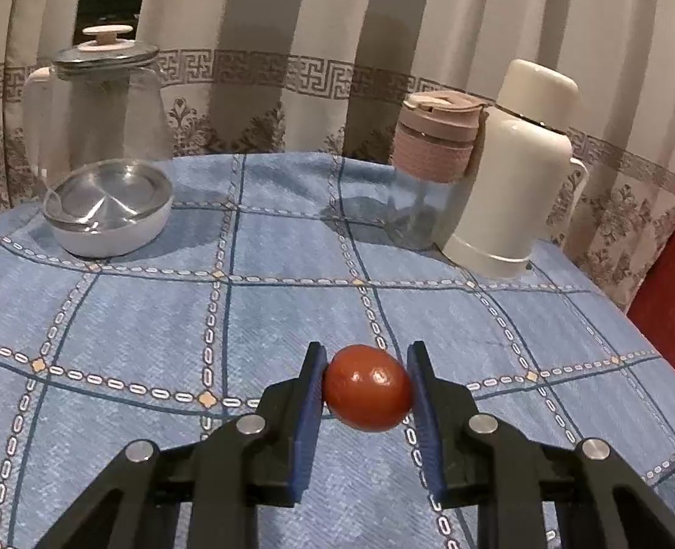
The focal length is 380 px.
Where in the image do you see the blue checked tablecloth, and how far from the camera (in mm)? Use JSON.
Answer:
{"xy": [126, 343], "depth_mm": 237}

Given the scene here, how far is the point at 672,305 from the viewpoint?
791 mm

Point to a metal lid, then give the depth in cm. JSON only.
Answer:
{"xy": [108, 210], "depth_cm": 31.9}

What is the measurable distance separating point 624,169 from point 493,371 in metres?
0.67

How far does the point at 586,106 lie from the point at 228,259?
64.5 cm

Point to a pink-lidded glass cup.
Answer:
(434, 158)

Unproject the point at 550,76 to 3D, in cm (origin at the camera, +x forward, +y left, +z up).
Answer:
(30.2, -21.8, 20.4)

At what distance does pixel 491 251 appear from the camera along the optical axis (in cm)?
40.3

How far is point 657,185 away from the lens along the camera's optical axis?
666mm

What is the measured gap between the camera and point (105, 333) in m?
0.24

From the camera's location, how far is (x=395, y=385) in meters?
0.11

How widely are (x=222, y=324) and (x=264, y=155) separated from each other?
0.26 meters

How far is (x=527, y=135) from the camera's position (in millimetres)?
331

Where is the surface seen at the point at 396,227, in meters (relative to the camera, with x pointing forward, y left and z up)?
(0.461, -0.074, 0.059)

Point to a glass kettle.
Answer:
(95, 110)

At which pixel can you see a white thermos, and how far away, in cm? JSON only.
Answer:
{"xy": [522, 177], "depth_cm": 35.1}

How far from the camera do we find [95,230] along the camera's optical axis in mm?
298

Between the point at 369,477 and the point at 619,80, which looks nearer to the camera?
the point at 369,477

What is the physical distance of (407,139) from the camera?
14.35 inches

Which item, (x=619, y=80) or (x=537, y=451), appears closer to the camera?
(x=537, y=451)

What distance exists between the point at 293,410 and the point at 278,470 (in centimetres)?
2.0

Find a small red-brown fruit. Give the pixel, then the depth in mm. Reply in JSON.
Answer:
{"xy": [368, 387], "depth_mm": 108}

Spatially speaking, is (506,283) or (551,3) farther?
(551,3)
